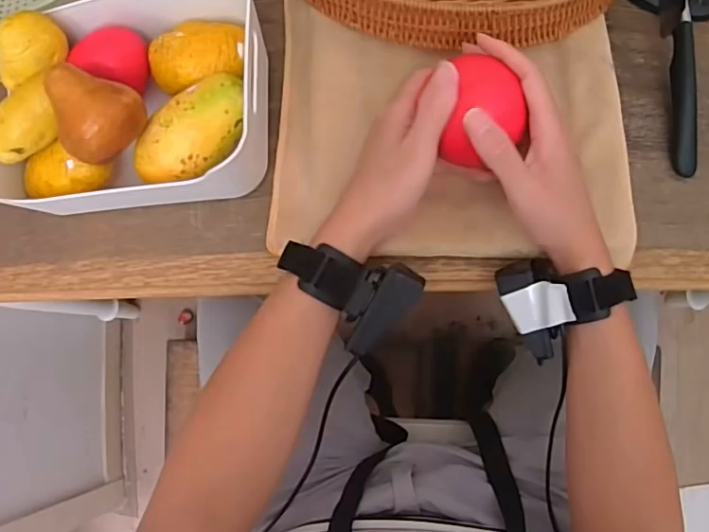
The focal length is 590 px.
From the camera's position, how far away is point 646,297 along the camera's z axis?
62.9 centimetres

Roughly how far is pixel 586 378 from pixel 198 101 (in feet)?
1.125

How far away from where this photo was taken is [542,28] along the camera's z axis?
42.2 cm

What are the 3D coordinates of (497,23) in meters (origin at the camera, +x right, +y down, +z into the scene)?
(0.110, -0.185, 0.407)

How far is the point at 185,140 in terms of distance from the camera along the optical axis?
41.6 cm

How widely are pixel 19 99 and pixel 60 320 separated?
0.708m

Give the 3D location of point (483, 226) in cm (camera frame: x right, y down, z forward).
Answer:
(9.7, -3.0, 43.2)

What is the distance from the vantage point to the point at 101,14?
433 millimetres

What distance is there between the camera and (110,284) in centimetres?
47.8

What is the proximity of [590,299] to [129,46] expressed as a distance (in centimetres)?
40.9

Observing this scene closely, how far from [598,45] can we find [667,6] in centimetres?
10.5

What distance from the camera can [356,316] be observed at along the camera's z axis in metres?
0.408

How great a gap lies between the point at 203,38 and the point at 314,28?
0.095m

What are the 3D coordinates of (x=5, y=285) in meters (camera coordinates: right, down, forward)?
(-0.335, 0.013, 0.490)

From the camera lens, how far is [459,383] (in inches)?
42.23

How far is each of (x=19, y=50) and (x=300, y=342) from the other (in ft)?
1.059

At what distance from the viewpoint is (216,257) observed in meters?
0.477

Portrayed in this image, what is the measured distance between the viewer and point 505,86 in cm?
36.5
